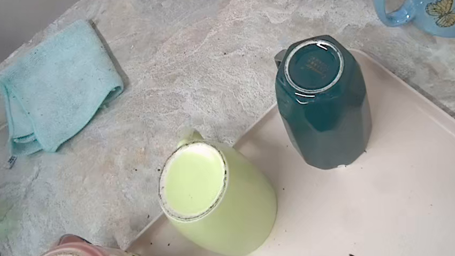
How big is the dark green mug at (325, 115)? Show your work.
Real span ≈ 12.2 cm
Opposite edges: (309, 38), (336, 167)
Span in the image = √((336 - 309)² + (167 - 38)²) = 132 px
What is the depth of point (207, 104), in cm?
43.3
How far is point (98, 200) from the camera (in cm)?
40.6
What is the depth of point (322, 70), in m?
0.279
